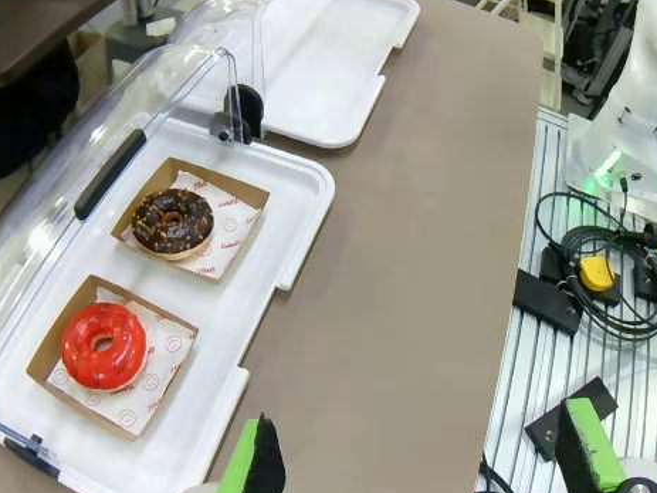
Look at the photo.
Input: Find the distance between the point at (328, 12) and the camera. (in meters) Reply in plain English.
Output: Maybe 0.885 meters.
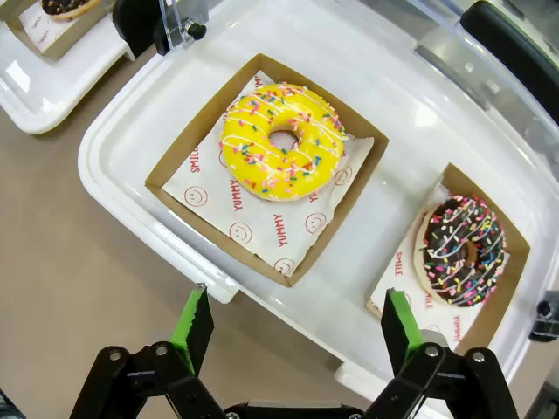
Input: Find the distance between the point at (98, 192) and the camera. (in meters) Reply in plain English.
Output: Maybe 0.216 meters.
